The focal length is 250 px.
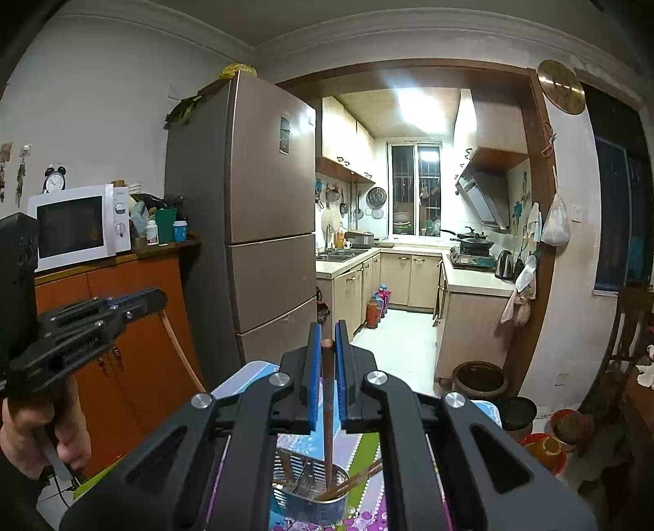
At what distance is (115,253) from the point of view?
65.1 centimetres

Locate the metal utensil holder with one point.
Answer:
(311,498)

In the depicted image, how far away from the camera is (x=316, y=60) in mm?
1203

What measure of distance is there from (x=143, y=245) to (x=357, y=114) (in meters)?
2.524

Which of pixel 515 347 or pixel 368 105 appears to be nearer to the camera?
pixel 515 347

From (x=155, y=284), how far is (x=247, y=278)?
0.380 meters

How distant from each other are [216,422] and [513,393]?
1.775 meters

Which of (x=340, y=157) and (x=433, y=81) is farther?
(x=340, y=157)

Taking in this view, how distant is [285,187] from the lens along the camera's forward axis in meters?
1.056

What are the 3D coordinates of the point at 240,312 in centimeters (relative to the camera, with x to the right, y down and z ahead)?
(-33.3, 16.1, 90.8)

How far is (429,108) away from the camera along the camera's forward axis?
79.50 inches

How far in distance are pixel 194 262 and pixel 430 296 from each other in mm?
2701

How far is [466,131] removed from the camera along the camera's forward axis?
1505mm

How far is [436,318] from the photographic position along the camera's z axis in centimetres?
271.6

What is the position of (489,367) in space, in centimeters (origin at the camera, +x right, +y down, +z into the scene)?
(105.5, 64.2, 131.0)

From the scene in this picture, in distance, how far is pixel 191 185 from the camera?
3.066 ft

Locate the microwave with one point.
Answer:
(76, 227)

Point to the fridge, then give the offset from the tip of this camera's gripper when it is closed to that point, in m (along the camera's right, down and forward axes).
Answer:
[270,204], offset (-0.240, -0.305, 0.861)

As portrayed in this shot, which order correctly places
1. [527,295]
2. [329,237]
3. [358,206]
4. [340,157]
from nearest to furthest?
[527,295] → [340,157] → [329,237] → [358,206]

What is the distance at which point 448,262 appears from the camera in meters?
2.135

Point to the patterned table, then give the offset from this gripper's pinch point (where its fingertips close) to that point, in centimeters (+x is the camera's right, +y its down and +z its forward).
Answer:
(368, 445), offset (8.7, 34.9, 31.7)
